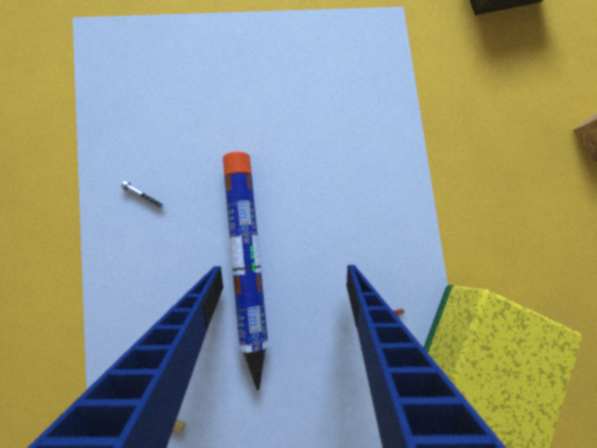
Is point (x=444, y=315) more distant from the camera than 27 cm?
Nope
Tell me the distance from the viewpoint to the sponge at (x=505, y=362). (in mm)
155 mm
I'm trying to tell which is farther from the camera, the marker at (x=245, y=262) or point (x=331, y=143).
Point (x=331, y=143)
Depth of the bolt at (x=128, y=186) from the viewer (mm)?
180 mm
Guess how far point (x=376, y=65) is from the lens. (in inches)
8.2 in
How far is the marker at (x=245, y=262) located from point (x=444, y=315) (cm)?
11.7 cm
